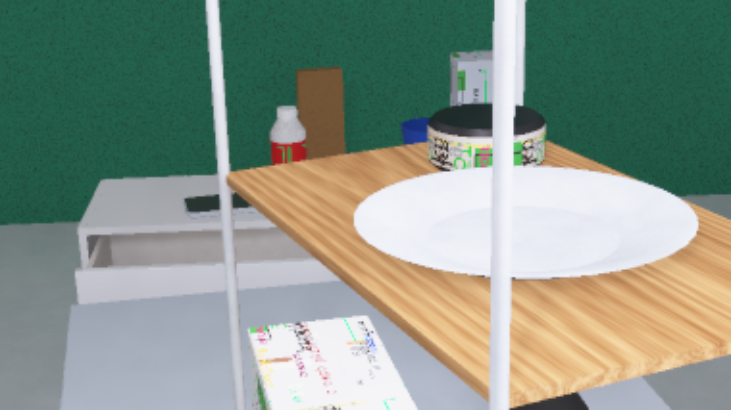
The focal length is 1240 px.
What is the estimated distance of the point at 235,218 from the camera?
5.746ft

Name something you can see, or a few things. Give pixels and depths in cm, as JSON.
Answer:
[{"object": "plate", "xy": [545, 222], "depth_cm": 77.7}, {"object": "can", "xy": [472, 137], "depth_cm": 87.0}]

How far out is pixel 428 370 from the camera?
120.3 cm

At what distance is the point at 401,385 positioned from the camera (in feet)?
1.716

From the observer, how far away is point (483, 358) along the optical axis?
60.2 centimetres

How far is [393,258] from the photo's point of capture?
0.734m
